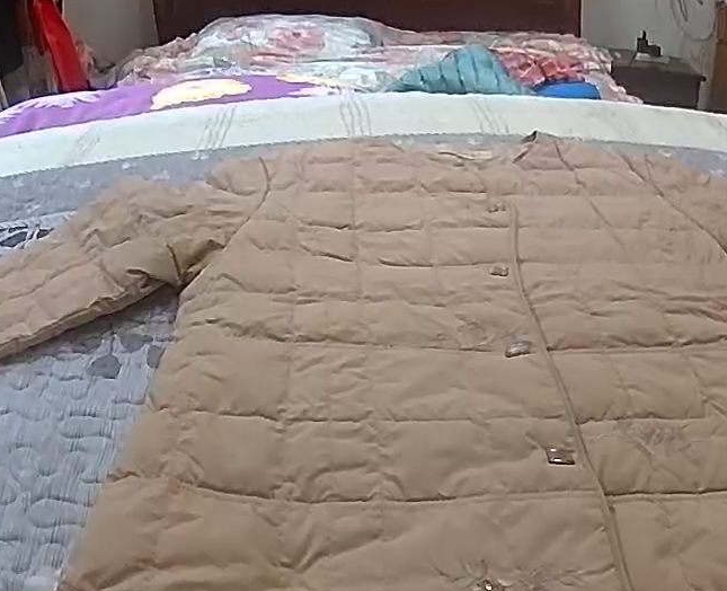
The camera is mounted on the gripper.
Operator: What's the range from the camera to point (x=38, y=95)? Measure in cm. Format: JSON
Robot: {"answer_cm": 225}
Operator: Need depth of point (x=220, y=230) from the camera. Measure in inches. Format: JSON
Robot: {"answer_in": 23}
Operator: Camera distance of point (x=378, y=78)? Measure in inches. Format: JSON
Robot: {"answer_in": 80}
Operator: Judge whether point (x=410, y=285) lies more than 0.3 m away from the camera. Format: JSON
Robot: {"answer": true}
